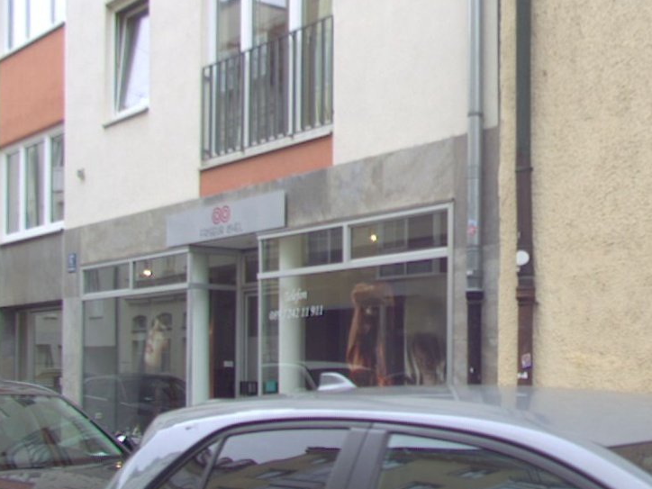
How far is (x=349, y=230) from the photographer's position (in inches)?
326

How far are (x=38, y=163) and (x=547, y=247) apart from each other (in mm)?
10673

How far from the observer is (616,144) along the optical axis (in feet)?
20.0

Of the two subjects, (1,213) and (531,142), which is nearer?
(531,142)

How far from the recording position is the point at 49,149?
44.2 ft

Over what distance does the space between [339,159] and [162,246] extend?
10.2 feet

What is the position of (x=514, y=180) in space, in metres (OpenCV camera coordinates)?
(1.44, -0.48, 6.77)

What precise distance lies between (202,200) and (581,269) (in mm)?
5122

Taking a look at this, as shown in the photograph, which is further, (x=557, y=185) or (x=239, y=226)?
(x=239, y=226)

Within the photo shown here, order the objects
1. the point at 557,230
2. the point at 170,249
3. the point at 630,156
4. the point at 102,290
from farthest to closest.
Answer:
the point at 102,290 → the point at 170,249 → the point at 557,230 → the point at 630,156

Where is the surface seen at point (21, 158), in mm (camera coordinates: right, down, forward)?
(-4314, -1158, 14190)

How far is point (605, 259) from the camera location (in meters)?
6.04

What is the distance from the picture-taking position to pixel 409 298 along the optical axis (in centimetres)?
839

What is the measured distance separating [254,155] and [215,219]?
0.87 metres

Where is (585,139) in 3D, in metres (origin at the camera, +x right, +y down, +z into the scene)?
(1.85, -0.74, 6.29)

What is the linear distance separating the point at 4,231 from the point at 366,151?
816 cm

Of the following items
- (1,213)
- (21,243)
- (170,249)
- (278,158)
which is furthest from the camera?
(1,213)

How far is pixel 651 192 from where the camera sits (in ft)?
19.1

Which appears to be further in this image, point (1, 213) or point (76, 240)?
point (1, 213)

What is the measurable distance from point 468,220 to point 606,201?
1.30m

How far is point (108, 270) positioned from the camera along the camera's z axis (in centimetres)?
1253

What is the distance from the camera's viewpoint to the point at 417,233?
8617mm

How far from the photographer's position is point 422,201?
7.60 metres
